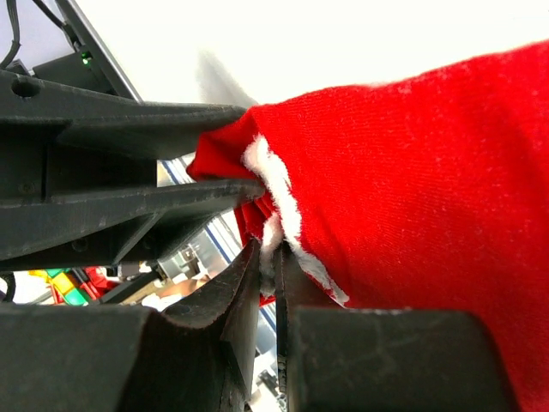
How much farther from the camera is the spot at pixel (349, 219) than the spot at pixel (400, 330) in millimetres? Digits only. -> 64
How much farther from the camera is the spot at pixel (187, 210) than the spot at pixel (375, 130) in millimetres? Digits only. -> 48
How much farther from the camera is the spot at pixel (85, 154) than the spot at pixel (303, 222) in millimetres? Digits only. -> 36
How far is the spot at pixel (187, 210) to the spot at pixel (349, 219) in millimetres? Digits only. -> 60
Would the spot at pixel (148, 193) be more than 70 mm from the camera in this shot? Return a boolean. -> True
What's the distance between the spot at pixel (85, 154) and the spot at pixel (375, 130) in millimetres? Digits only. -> 134
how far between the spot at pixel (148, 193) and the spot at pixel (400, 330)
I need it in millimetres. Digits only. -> 99
